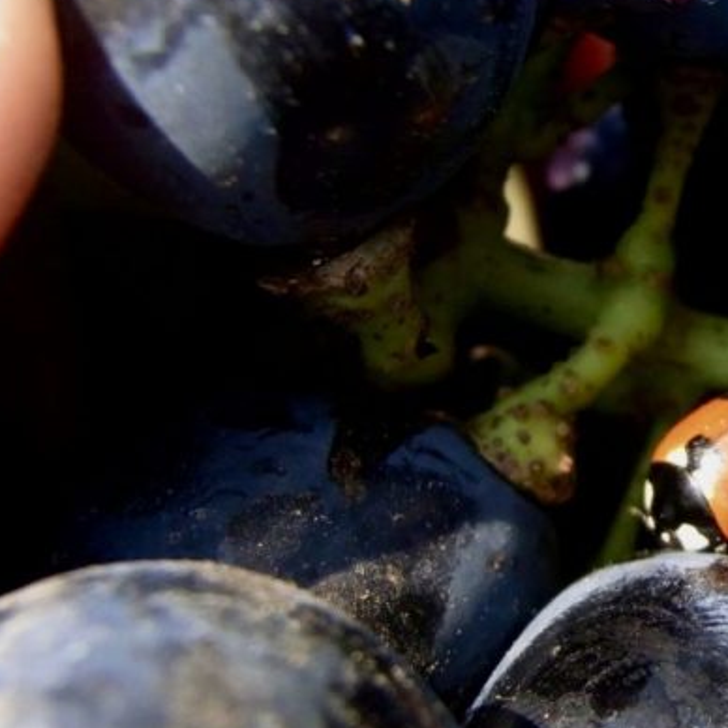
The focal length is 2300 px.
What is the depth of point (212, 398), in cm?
7.6
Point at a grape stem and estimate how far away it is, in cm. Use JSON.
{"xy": [635, 306], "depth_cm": 8.1}
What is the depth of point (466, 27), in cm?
6.8
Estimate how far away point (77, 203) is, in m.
0.078
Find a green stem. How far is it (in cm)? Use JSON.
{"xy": [620, 312], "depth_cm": 8.1}
